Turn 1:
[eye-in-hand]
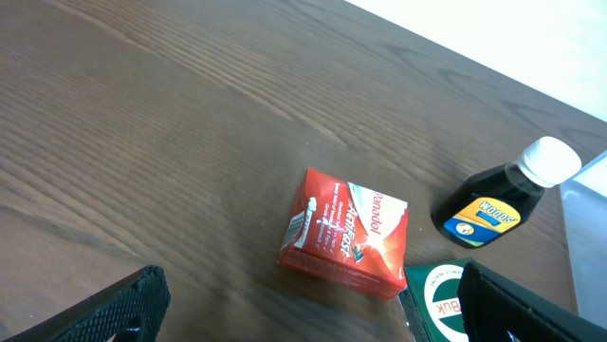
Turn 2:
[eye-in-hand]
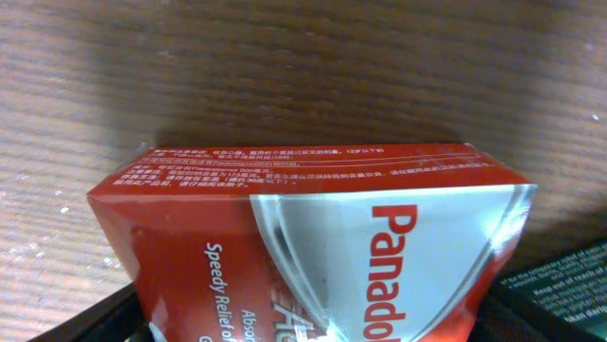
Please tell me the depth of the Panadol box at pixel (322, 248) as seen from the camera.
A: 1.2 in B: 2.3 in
B
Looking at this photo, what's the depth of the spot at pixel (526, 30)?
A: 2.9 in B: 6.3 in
A
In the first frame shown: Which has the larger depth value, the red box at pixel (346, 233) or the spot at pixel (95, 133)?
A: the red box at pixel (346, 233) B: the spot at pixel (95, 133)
B
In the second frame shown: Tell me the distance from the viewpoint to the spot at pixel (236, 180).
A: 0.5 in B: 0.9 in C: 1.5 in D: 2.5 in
D
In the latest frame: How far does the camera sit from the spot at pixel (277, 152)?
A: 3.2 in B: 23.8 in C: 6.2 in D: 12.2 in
A
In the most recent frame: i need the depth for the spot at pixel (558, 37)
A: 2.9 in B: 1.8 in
A
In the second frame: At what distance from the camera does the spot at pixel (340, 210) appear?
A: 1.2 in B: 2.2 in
B
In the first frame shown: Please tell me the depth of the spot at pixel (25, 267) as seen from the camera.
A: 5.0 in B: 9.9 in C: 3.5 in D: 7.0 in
D
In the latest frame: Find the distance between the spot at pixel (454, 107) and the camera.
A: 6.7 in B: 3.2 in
B
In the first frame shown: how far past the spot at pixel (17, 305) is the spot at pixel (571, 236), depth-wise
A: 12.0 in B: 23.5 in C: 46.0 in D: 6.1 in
D
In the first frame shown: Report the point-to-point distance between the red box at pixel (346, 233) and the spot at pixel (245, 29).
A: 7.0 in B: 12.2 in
B
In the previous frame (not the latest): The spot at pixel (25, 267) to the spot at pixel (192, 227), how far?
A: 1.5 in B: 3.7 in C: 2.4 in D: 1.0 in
B
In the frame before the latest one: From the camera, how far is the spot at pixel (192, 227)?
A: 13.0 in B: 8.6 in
B
